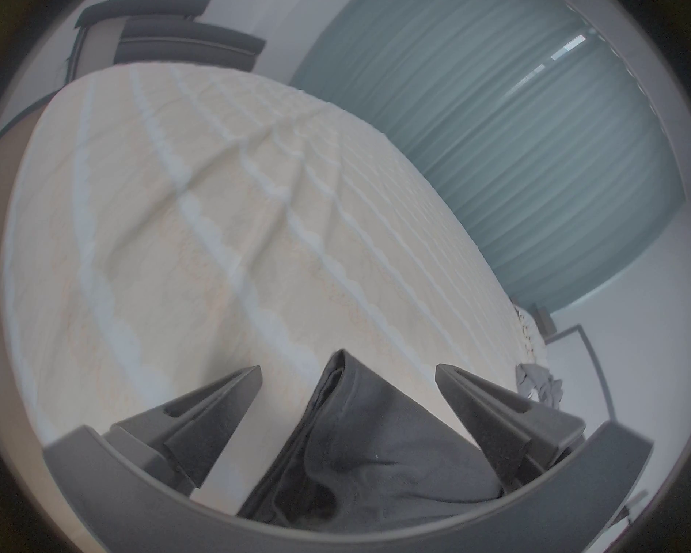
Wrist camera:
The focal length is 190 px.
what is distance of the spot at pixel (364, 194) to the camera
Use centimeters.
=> 28.4 cm.
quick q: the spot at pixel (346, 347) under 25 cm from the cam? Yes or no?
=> Yes.
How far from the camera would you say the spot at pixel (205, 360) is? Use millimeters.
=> 77 mm.
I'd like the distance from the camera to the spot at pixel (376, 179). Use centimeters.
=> 36.7 cm.
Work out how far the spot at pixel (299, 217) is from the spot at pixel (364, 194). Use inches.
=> 6.1 in.
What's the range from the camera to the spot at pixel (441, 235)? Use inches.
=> 18.8 in.
